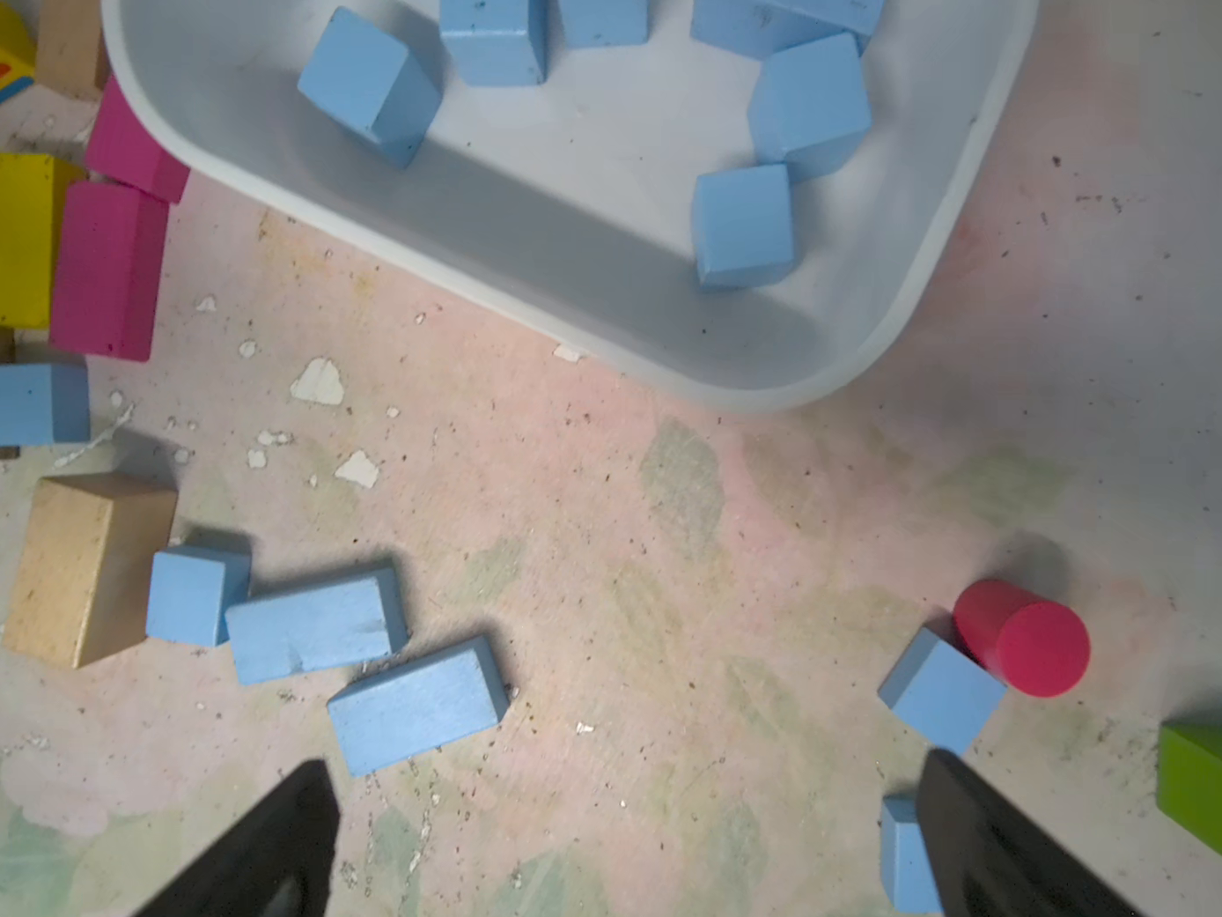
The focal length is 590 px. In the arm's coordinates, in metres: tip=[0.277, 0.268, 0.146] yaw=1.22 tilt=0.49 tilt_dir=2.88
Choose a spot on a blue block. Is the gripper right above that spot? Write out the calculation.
Blue block: pixel (430, 701)
Spot straight below the gripper: (634, 589)
Gap right in the picture ≈ -0.075 m
Gap up in the picture ≈ -0.037 m
Picture right, in the arm's axes = (cos(yaw), sin(yaw)) = (cos(1.22), sin(1.22)) = (0.344, 0.939)
Picture up, in the arm's axes = (-sin(yaw), cos(yaw)) = (-0.939, 0.344)
Move = gap right × picture right + gap up × picture up = -0.075 × (0.344, 0.939) + (-0.037) × (-0.939, 0.344) = (0.009, -0.083) m
Target = tip + move = (0.277, 0.268) + (0.009, -0.083) = (0.286, 0.185) m
Distance to move = √(0.009² + (-0.083)²) = 0.083 m
Lined up (within 0.02 m)? 0.083 ≥ 0.02, so no
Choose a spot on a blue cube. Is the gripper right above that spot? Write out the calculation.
Blue cube: pixel (366, 81)
Spot straight below the gripper: (634, 589)
Gap right in the picture ≈ -0.089 m
Gap up in the picture ≈ 0.165 m
Picture right, in the arm's axes = (cos(yaw), sin(yaw)) = (cos(1.22), sin(1.22)) = (0.344, 0.939)
Picture up, in the arm's axes = (-sin(yaw), cos(yaw)) = (-0.939, 0.344)
Move = gap right × picture right + gap up × picture up = -0.089 × (0.344, 0.939) + 0.165 × (-0.939, 0.344) = (-0.186, -0.027) m
Target = tip + move = (0.277, 0.268) + (-0.186, -0.027) = (0.091, 0.241) m
Distance to move = √((-0.186)² + (-0.027)²) = 0.188 m
Lined up (within 0.02 m)? 0.188 ≥ 0.02, so no
